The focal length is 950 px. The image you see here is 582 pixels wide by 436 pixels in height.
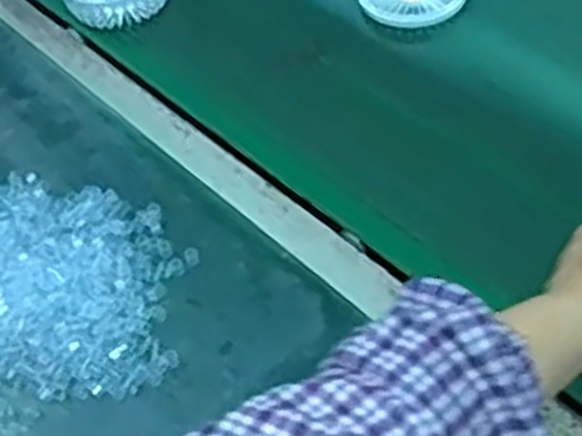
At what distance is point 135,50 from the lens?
2.634 ft

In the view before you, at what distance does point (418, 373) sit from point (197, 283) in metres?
0.27

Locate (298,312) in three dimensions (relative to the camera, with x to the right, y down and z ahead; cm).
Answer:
(0.5, 5.9, 59.0)

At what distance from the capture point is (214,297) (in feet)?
2.00

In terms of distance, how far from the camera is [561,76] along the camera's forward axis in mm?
773

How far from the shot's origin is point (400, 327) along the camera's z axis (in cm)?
39.4

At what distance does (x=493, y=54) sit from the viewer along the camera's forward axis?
0.79 m

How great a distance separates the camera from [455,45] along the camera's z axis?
2.601 ft

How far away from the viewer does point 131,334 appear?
59.3cm

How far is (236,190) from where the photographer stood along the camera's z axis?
0.66m

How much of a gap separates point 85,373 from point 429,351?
0.876ft

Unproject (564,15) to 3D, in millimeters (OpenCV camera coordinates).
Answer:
(226, -167, 787)

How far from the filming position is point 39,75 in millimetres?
783

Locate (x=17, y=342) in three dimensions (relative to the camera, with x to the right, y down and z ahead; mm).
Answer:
(-166, 77, 597)

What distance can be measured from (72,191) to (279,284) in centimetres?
17.3
